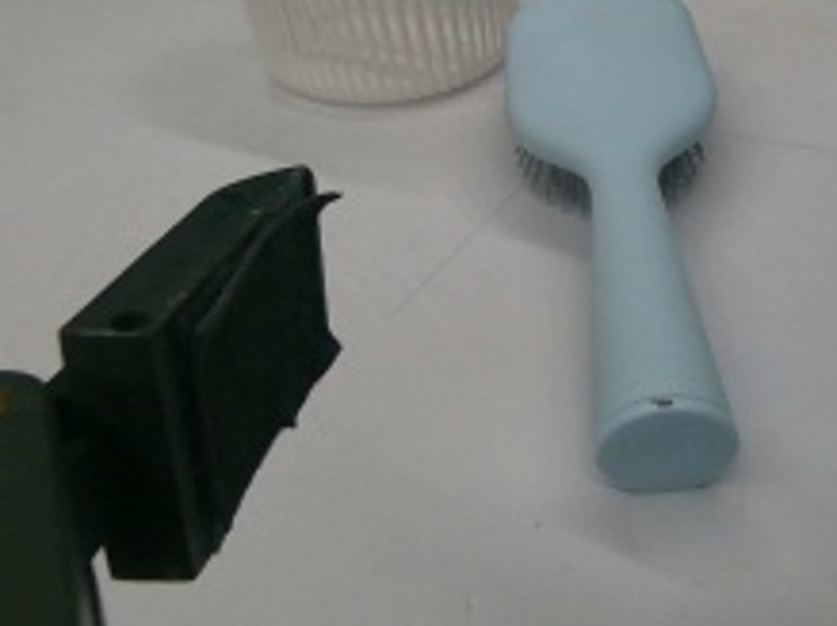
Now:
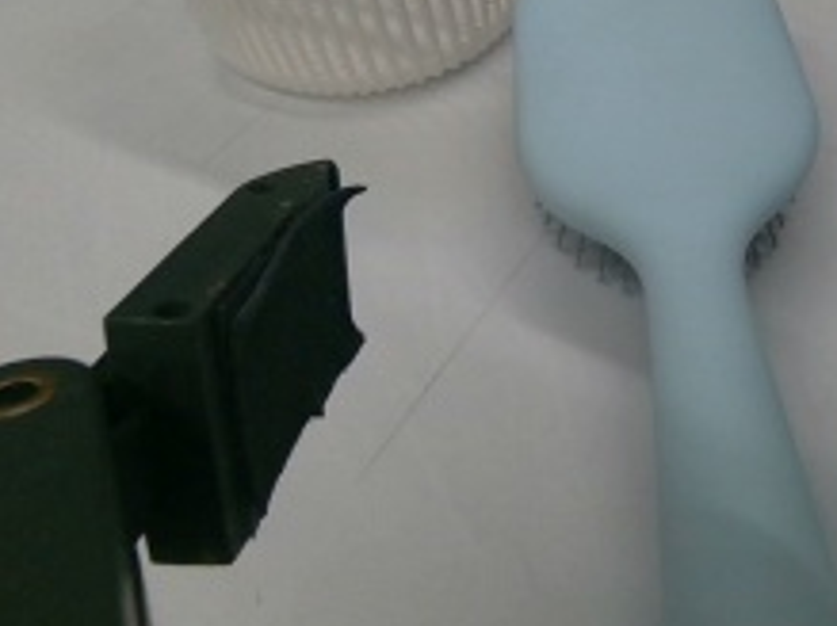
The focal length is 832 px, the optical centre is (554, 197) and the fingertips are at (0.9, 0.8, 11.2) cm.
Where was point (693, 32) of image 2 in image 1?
[632, 38]
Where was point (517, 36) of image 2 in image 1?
[508, 50]
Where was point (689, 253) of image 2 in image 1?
[620, 164]
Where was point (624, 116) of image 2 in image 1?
[581, 87]
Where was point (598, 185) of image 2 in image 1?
[560, 128]
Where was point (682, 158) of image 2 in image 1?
[619, 110]
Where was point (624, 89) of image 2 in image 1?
[582, 71]
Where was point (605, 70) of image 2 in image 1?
[569, 61]
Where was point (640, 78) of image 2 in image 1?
[593, 65]
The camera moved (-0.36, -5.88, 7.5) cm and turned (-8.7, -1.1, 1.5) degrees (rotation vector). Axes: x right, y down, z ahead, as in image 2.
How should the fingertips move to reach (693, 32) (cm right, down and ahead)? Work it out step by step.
Match in image 1: (632, 38)
Lens distortion: small
Without the rotation = (632, 38) rotated by (8.7, 1.1, -1.5) degrees = (646, -101)
Disparity in y = -101 − 32 = -133 px
Pixels from centre = -101 − 197 = -298 px
Depth = (focal length × move down − pixels from centre × move ahead) ÷ disparity = (832 × (-5.88) − (-298) × 7.5) ÷ (-133) = (-4892.16 − (-2235)) ÷ (-133) = -2657.16 ÷ (-133) = 20.0 cm
Right of the camera = (x − centre x) × depth ÷ focal length = (693 − 554) × 20.0 ÷ 832 = 3.3 cm
Down from the camera = (y − centre y) × depth ÷ focal length = (32 − 197) × 20.0 ÷ 832 = -4.0 cm
Offset = (right, down, depth) − fingertips = (3.3, -4.0, 20.0) − (0.9, 0.8, 11.2) = (2.4, -4.8, 8.8) cm
Between the fingers? no
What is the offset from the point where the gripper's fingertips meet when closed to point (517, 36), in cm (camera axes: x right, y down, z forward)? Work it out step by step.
Match in image 1: (508, 50)
Lens distortion: small
Without the rotation = (508, 50) rotated by (8.7, 1.1, -1.5) degrees = (517, -84)
Disparity in y = -84 − 36 = -120 px
Pixels from centre = -84 − 197 = -281 px
Depth = (focal length × move down − pixels from centre × move ahead) ÷ disparity = (832 × (-5.88) − (-281) × 7.5) ÷ (-120) = (-4892.16 − (-2107.5)) ÷ (-120) = -2784.66 ÷ (-120) = 23.2 cm
Right of the camera = (x − centre x) × depth ÷ focal length = (517 − 554) × 23.2 ÷ 832 = -1.0 cm
Down from the camera = (y − centre y) × depth ÷ focal length = (36 − 197) × 23.2 ÷ 832 = -4.5 cm
Offset = (right, down, depth) − fingertips = (-1.0, -4.5, 23.2) − (0.9, 0.8, 11.2) = (-1.9, -5.3, 12.0) cm
Between the fingers? no
